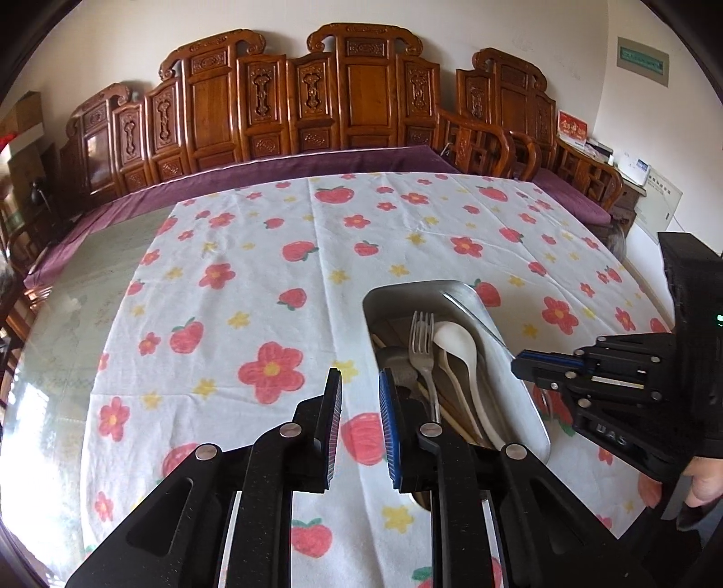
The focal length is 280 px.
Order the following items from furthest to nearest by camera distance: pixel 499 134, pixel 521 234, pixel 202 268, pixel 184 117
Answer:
pixel 184 117, pixel 499 134, pixel 521 234, pixel 202 268

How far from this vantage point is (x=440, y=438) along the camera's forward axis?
0.240 feet

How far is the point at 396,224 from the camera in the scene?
457mm

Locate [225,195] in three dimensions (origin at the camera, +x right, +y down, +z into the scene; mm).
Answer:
(-310, -256, 544)

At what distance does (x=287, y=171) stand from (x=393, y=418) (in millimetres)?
1012

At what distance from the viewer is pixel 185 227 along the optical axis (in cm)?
45.7

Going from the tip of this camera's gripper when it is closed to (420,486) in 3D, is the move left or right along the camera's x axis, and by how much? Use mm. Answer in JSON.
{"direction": "right", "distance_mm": 17}

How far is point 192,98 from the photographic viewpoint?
0.804 m

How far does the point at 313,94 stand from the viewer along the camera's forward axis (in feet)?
3.070

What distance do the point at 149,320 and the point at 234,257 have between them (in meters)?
0.162

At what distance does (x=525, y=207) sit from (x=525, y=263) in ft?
0.847

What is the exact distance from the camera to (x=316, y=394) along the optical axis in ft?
0.834

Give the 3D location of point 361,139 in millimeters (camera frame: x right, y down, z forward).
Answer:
(1, -761, 1091)

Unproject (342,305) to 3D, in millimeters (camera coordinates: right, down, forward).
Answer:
(-22, -3, 331)

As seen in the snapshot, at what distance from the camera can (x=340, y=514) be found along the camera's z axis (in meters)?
0.180

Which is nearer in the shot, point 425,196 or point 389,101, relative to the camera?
point 425,196

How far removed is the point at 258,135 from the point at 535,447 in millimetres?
1337

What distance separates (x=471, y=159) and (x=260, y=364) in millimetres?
1029

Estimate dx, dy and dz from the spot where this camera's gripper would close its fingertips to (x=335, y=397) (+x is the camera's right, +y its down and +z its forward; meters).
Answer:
(-0.009, -0.002, -0.033)

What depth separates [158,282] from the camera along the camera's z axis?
353 millimetres

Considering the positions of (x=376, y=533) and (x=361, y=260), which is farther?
(x=361, y=260)

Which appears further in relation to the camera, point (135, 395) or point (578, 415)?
point (135, 395)

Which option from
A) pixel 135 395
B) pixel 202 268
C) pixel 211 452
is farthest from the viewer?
pixel 202 268

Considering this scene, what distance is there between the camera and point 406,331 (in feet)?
0.992

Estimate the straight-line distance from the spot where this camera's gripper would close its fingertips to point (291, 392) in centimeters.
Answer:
14.8

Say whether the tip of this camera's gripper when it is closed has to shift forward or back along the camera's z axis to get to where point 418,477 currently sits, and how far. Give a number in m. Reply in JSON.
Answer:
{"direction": "back", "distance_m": 0.066}

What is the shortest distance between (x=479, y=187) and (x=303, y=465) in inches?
28.06
